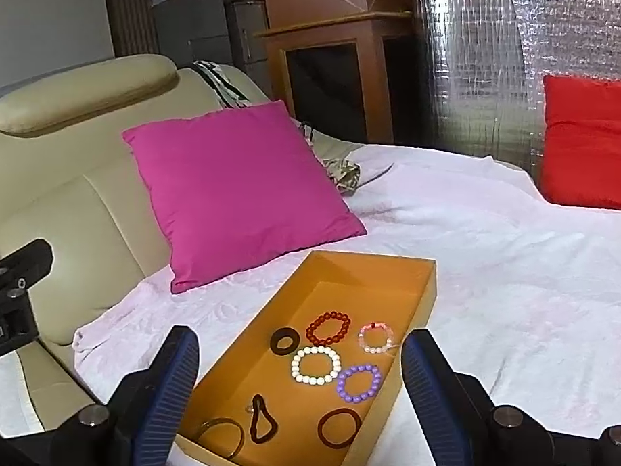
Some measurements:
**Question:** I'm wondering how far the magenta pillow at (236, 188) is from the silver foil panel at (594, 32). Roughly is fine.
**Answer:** 103 cm

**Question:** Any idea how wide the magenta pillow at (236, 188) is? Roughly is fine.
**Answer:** 36 cm

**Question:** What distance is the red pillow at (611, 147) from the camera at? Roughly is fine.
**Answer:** 81 cm

